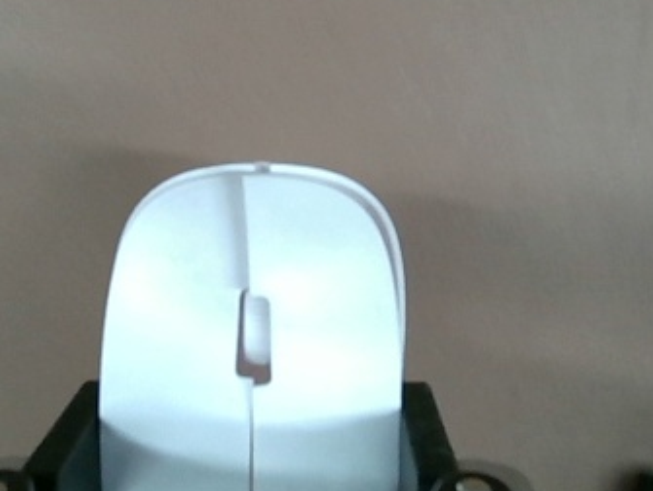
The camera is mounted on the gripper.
Quick sanity check: point (517, 137) more than 87 mm out from the camera?
yes

which of point (22, 447) and point (383, 478) does the camera see from farther away
point (22, 447)

What depth does the camera see point (499, 10) at? (Unit: millimetres) Roughly is fine.
approx. 203 mm

how far point (383, 478) from point (425, 106)
(Unit: millimetres) Roughly is fine.
approx. 105 mm

Pick the nearer of point (318, 373) and point (425, 106).
point (318, 373)

How far away from the viewer does point (613, 314) sit? (Unit: millimetres) Roughly is fine.
approx. 221 mm

Quick check: how far is point (499, 10) from point (22, 447)? (Unit: millimetres) Roughly is fine.
approx. 180 mm

